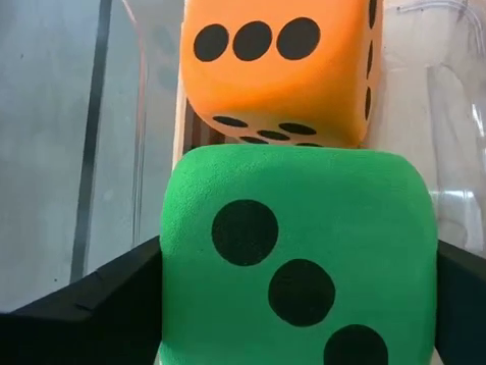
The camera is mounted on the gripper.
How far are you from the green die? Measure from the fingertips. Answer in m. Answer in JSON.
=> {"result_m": 0.025}
